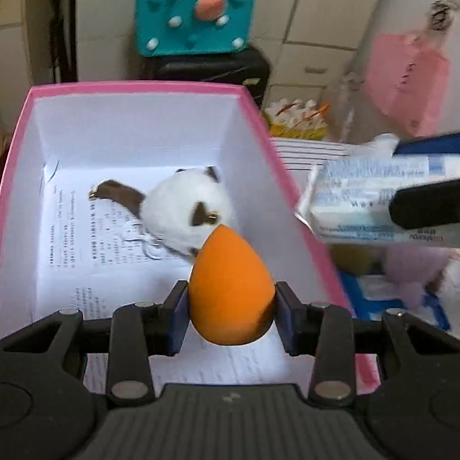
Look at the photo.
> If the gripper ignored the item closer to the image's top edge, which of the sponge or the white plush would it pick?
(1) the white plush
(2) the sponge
(2)
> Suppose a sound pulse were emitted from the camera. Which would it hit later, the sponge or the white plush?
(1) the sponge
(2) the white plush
(2)
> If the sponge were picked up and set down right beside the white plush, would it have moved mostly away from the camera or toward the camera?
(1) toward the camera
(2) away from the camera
(2)
